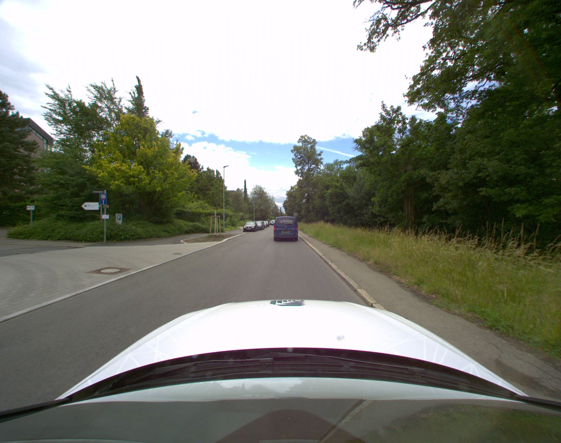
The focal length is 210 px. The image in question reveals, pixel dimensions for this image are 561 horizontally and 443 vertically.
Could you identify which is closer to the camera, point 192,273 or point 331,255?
point 192,273

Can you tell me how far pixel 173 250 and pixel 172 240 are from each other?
484 centimetres

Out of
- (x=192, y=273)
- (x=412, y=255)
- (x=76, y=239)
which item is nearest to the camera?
(x=412, y=255)

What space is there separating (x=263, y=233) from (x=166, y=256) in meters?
16.5

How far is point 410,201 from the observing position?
14.4 metres

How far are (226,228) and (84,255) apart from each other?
19.2m

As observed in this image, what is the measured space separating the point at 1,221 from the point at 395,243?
95.5ft

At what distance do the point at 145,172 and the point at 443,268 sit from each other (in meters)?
17.1

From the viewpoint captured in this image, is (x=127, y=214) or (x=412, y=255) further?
(x=127, y=214)

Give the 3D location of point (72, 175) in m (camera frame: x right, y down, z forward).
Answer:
(-14.08, -2.90, 13.94)

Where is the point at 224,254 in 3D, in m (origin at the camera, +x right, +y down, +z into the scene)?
(-2.82, 1.57, 9.91)

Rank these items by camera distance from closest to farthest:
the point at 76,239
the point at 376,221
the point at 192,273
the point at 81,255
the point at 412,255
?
the point at 412,255 → the point at 192,273 → the point at 81,255 → the point at 76,239 → the point at 376,221

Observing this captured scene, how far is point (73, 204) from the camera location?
1306cm

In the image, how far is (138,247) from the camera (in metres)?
11.3

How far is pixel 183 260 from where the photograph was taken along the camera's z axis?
8.20 m

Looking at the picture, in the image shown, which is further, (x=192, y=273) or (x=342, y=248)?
(x=342, y=248)

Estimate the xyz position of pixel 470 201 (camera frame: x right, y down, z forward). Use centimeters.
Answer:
(837, -84, 945)

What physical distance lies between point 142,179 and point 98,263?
8.47 metres

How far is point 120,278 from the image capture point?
5.70 m

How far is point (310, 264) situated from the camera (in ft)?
23.9

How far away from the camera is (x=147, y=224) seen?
1604cm

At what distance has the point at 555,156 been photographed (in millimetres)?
7630

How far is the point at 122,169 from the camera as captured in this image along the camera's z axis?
42.1 ft
